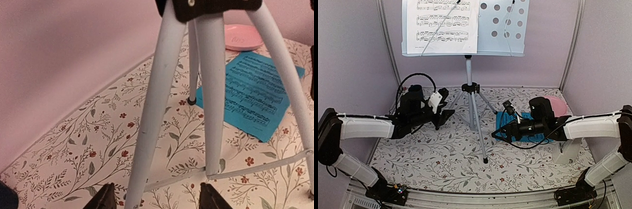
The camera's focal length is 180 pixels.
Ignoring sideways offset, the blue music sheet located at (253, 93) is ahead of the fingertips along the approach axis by 28.9 cm.
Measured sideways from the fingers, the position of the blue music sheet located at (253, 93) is 22.5 cm right.
